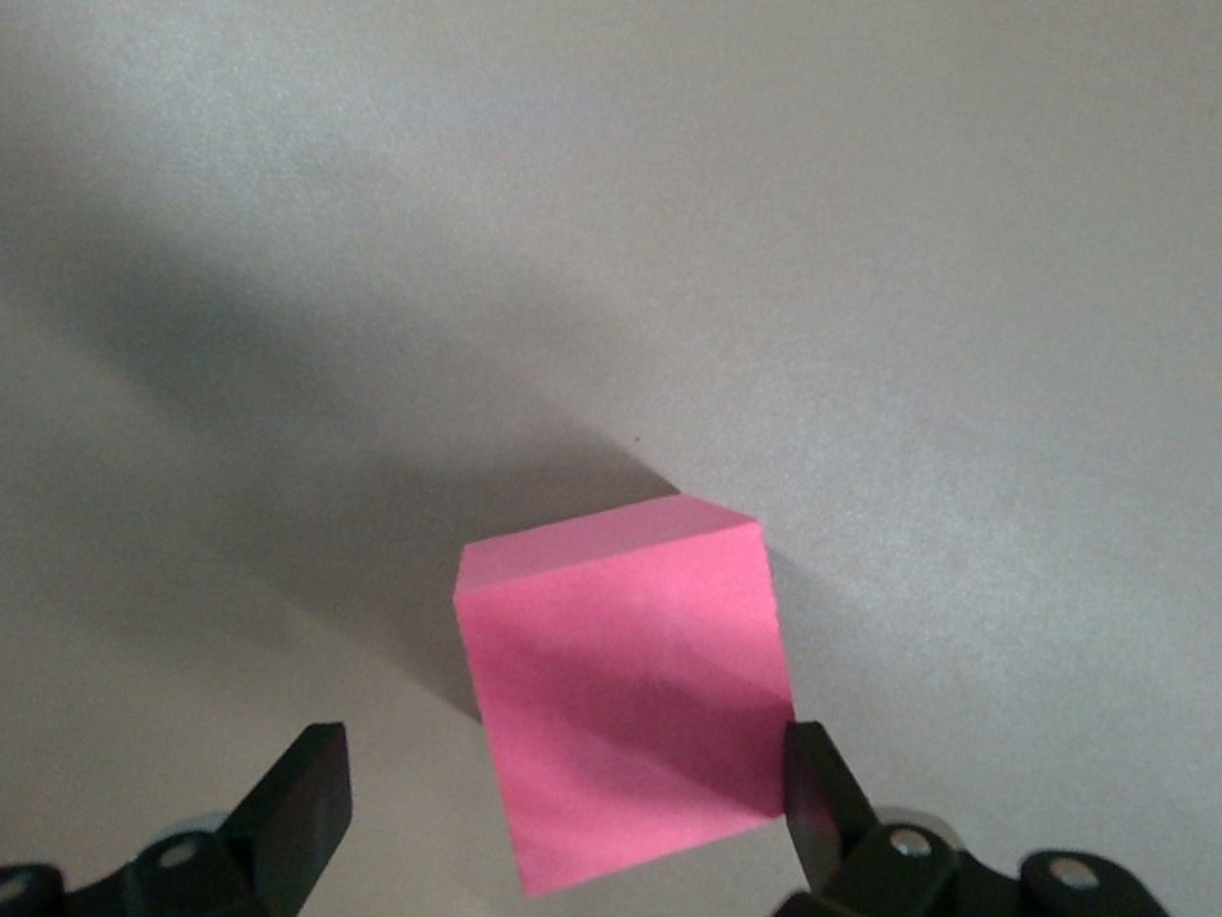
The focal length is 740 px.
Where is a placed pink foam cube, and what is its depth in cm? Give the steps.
Position in the image: (621, 629)
Opposite edges: (485, 723), (782, 651)
Apparent size = √((782 − 485)² + (723 − 651)²) = 306 px
Actual size ≈ 5.9 cm
Distance from the camera = focal length × actual size / apparent size = 740 × 5.9 / 306 = 14.3 cm
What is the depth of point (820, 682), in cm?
20.1
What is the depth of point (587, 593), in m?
0.140
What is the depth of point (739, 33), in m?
0.189
